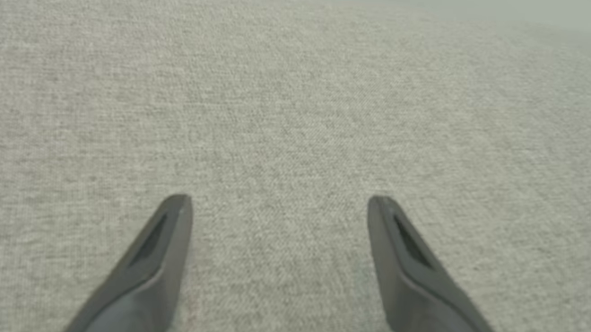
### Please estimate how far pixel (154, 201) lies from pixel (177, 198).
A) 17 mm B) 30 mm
A)

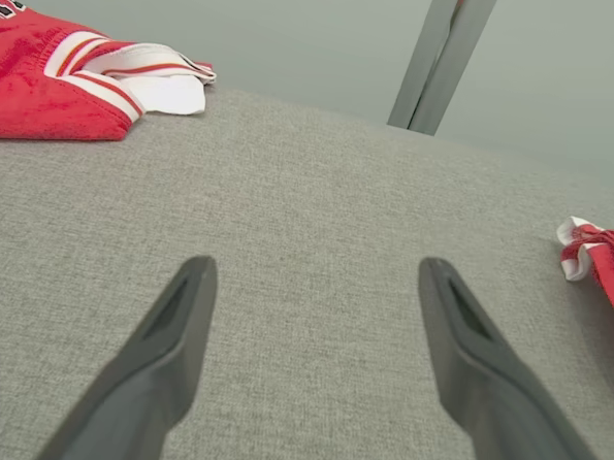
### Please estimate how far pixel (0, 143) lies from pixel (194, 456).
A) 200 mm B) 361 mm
A)

